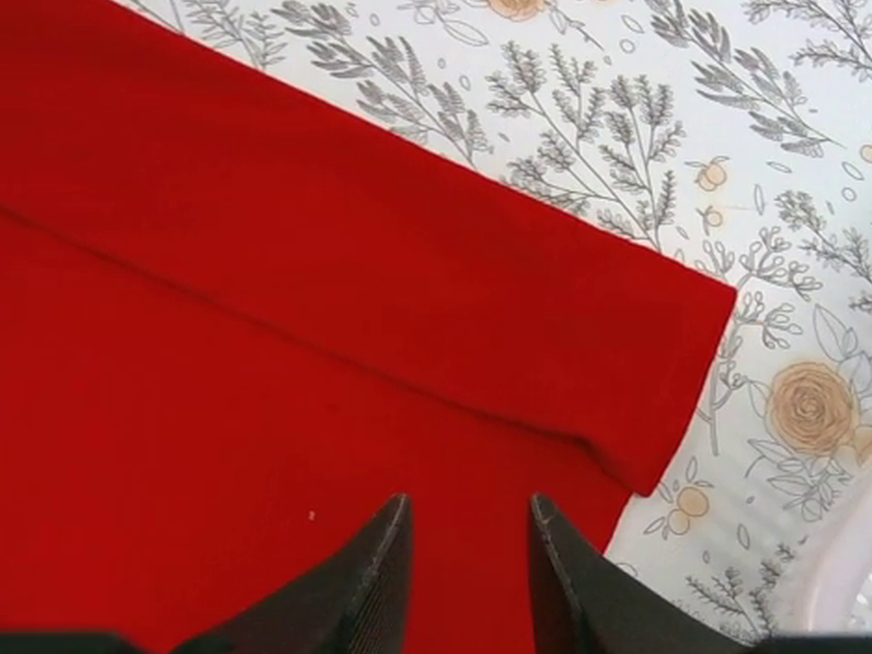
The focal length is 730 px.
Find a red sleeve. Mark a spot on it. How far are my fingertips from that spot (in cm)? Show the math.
Where the fingertips would meet: pixel (468, 511), depth ~ 14.9 cm
Red sleeve: pixel (38, 97), depth ~ 28.7 cm
Forward = object depth - fingertip depth = 28.7 - 14.9 = 13.8 cm
Right of the fingertips ~ -17.2 cm
Down from the fingertips ~ -14.6 cm
Straight-line distance = sqrt(forward**2 + right**2 + down**2) = sqrt(13.8**2 + (-17.2)**2 + (-14.6)**2) = 26.4 cm
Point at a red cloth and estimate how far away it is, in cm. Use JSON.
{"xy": [199, 316], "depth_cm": 28.0}
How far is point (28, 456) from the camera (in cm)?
26.7
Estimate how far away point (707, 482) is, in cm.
29.1
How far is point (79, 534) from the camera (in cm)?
26.4
